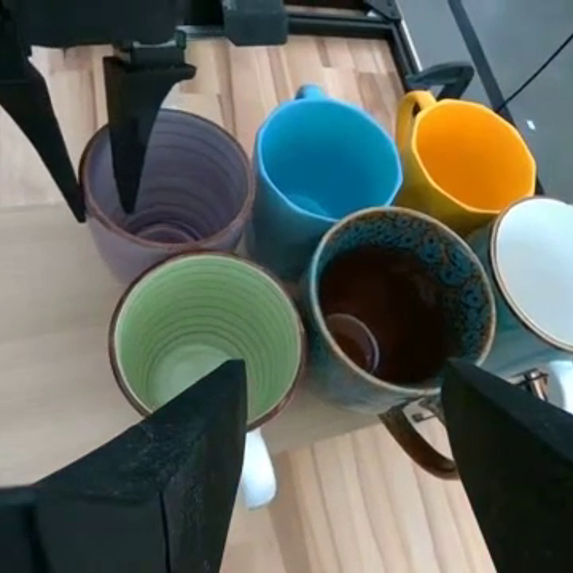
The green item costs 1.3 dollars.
Input: Lateral offset, tool tip to the green ribbed mug at [207, 344]? Answer in metres.
Output: left by 0.058m
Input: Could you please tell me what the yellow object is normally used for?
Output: Holding drinks
Input: What is the lateral distance, with direction, from the gripper tips to the ribbed lavender ceramic mug at [166, 190]? Answer in metres.
Output: left by 0.094m
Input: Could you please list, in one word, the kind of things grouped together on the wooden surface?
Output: Mugs
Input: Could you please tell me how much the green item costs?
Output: 1.3 dollars
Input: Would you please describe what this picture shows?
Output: Six colourful mugs are grouped together on a light wooden surface, with black gripper parts reaching in from the edges.
